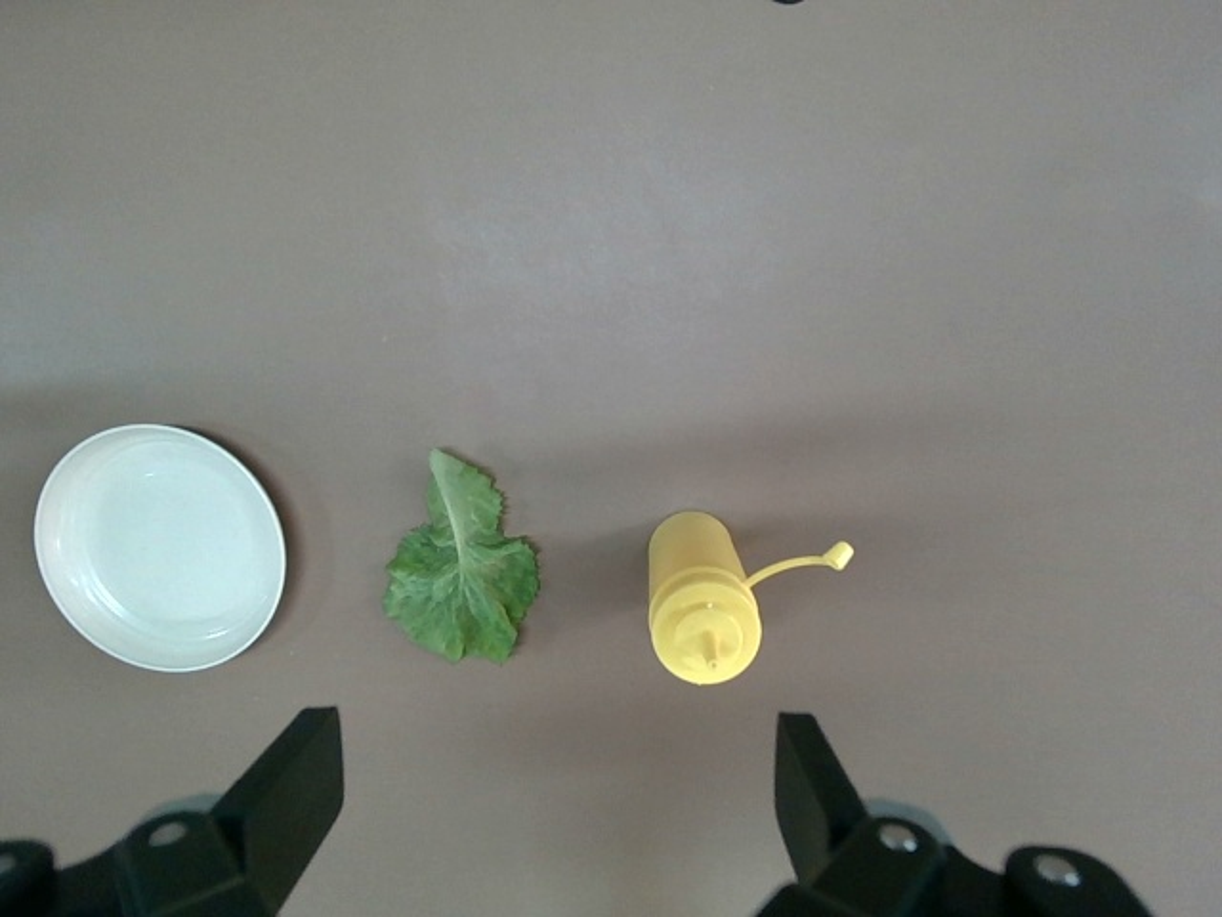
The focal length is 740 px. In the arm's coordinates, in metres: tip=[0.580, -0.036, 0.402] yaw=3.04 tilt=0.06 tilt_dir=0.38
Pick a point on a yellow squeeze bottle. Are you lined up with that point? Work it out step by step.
Yellow squeeze bottle: pixel (707, 631)
Where the gripper would land: (625, 463)
Offset right in the image: about 0.050 m
Offset up in the image: about -0.067 m
Image right, in the arm's axes = (cos(yaw), sin(yaw)) = (cos(3.04), sin(3.04)) = (-0.995, 0.101)
Image up, in the arm's axes = (-sin(yaw), cos(yaw)) = (-0.101, -0.995)
Move = offset right * image right + offset up * image up = 0.050 * (-0.995, 0.101) + (-0.067) * (-0.101, -0.995) = (-0.043, 0.072) m
Target = tip + move = (0.580, -0.036) + (-0.043, 0.072) = (0.537, 0.036) m
Distance to move = sqrt((-0.043)^2 + 0.072^2) = 0.084 m
Lined up (within 0.02 m)? 0.084 >= 0.02, so no
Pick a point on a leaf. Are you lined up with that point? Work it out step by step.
Leaf: pixel (464, 581)
Where the gripper would land: (625, 463)
Offset right in the image: about -0.124 m
Offset up in the image: about -0.089 m
Image right, in the arm's axes = (cos(yaw), sin(yaw)) = (cos(3.04), sin(3.04)) = (-0.995, 0.101)
Image up, in the arm's axes = (-sin(yaw), cos(yaw)) = (-0.101, -0.995)
Move = offset right * image right + offset up * image up = -0.124 * (-0.995, 0.101) + (-0.089) * (-0.101, -0.995) = (0.132, 0.076) m
Target = tip + move = (0.580, -0.036) + (0.132, 0.076) = (0.712, 0.040) m
Distance to move = sqrt(0.132^2 + 0.076^2) = 0.152 m
Lined up (within 0.02 m)? 0.152 >= 0.02, so no
